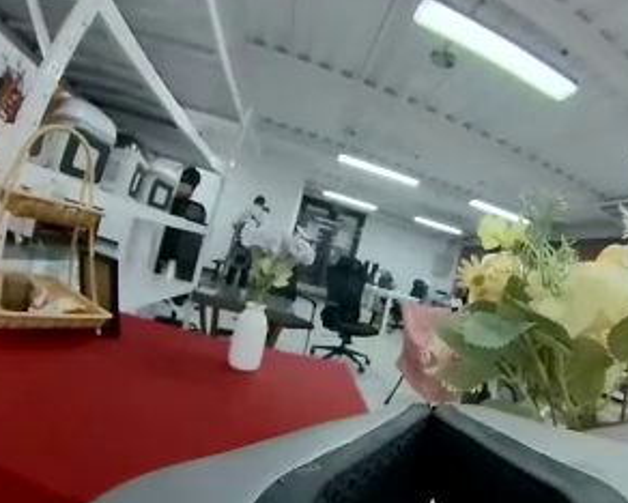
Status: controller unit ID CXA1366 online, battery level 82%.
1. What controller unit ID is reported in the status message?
The reported controller unit ID is CXA1366.
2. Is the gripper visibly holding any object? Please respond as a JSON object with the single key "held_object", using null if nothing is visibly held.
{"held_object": null}
3. What's the depth of the vase at pixel column 248, row 336 in this frame?
Approximately 0.6 m
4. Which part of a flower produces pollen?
Pollen is produced by the anther, which is part of the stamen.
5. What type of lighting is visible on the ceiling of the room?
The ceiling has several long, bright white light fixtures.
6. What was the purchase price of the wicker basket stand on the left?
The purchase price of the basket stand cannot be determined from the photo.
